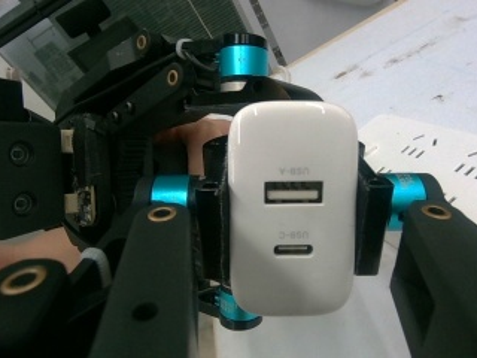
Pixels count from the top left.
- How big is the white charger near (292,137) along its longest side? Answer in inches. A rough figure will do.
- 2 inches
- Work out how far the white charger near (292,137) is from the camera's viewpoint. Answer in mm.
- 85 millimetres
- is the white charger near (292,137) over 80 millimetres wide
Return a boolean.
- False
